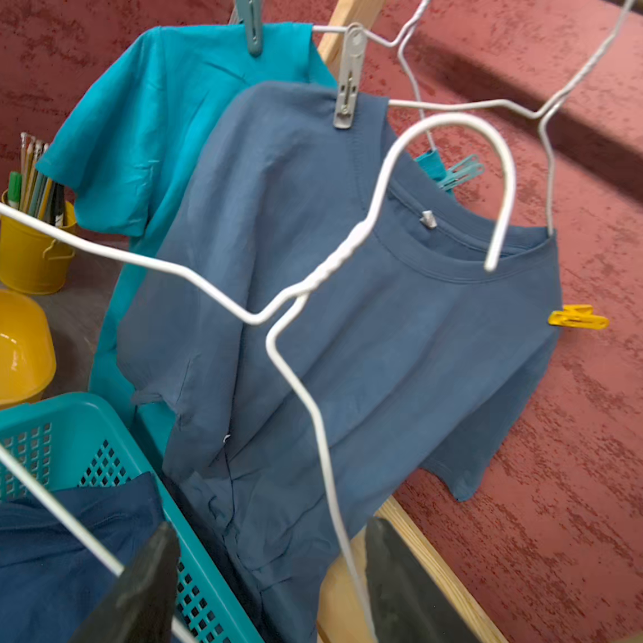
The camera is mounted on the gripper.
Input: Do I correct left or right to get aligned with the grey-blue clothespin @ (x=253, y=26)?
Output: I'd say left.
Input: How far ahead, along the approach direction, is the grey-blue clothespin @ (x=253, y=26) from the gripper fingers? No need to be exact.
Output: Still 0.32 m.
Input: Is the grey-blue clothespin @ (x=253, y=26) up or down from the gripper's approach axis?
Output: Shift up.
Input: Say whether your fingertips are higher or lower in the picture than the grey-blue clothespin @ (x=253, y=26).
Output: The fingertips are lower in the picture.
